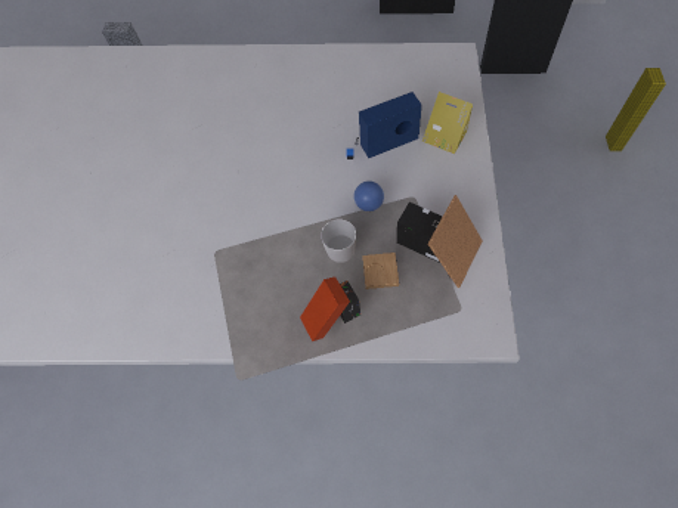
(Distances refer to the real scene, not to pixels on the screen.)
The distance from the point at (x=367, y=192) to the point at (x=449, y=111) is 29.4 centimeters.
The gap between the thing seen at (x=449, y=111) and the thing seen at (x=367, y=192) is 18.9 centimeters.
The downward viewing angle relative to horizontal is 63 deg.
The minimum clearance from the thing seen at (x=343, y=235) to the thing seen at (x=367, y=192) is 6.1 centimeters.
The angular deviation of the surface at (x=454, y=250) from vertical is 32 deg.
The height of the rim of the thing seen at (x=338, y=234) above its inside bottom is 5.9 centimeters.
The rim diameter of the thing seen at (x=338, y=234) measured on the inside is 6.9 centimeters.
